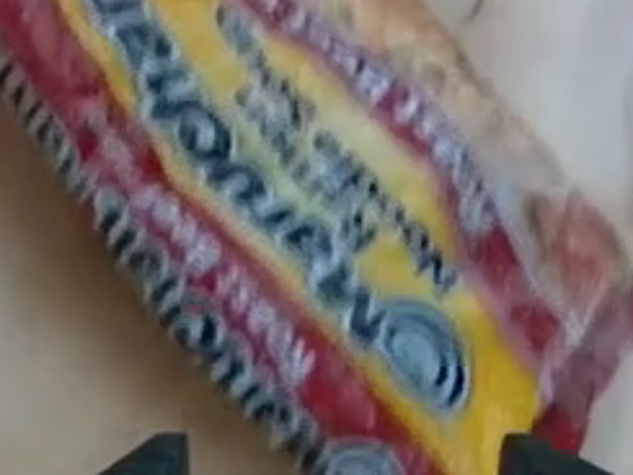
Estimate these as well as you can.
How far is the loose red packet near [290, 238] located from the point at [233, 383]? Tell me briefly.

About 2.6 centimeters apart.

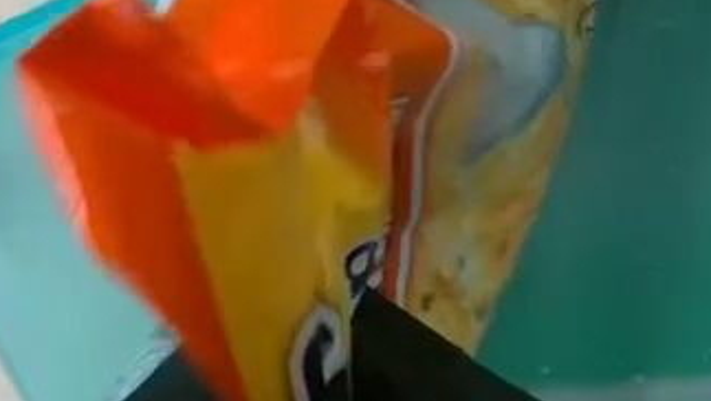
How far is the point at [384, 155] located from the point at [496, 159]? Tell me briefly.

About 3.7 centimeters apart.

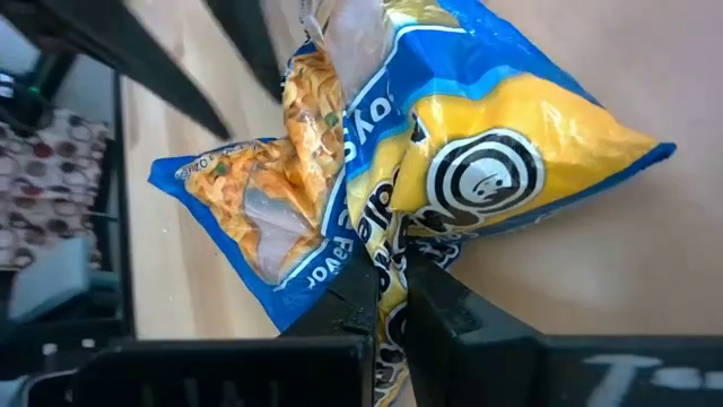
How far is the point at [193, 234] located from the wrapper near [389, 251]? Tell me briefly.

About 15.8 centimeters apart.

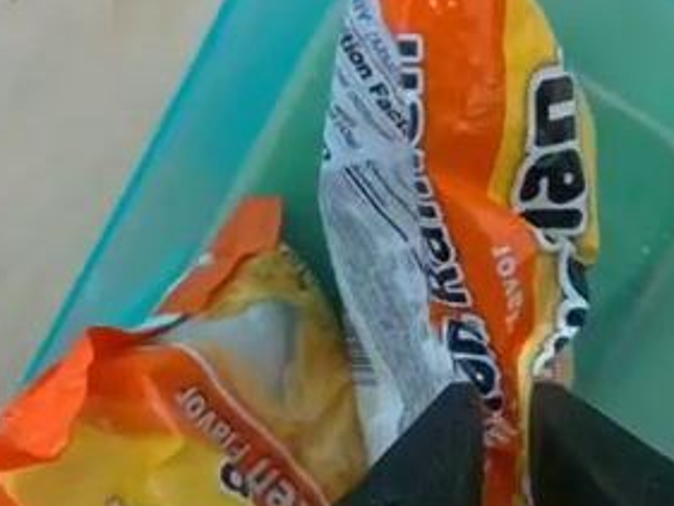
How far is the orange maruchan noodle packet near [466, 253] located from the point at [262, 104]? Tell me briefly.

About 11.1 centimeters apart.

